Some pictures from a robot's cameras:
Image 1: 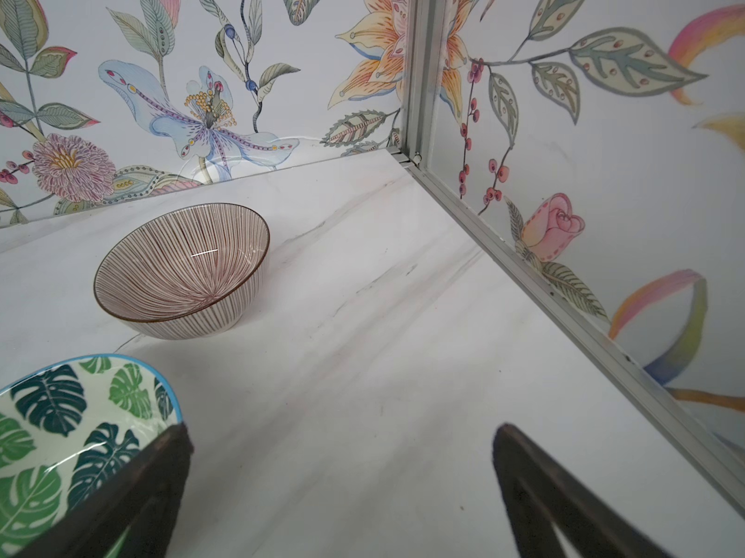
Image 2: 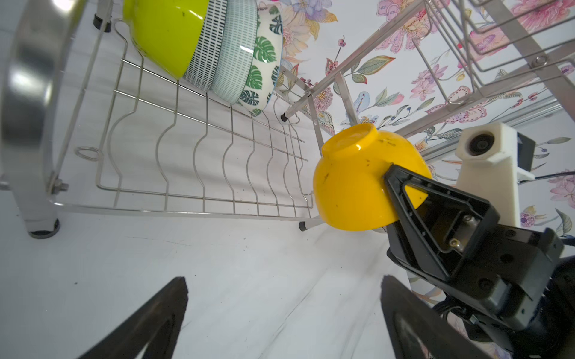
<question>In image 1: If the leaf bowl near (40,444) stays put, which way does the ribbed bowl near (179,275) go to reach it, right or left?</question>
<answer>left</answer>
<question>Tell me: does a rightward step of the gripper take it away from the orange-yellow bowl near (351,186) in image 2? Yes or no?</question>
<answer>no</answer>
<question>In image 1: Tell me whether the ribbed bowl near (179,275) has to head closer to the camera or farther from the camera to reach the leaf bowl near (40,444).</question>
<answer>closer</answer>
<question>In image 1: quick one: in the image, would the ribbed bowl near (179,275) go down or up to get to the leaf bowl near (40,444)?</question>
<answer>down</answer>
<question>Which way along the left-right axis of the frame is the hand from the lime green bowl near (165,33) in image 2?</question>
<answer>right</answer>
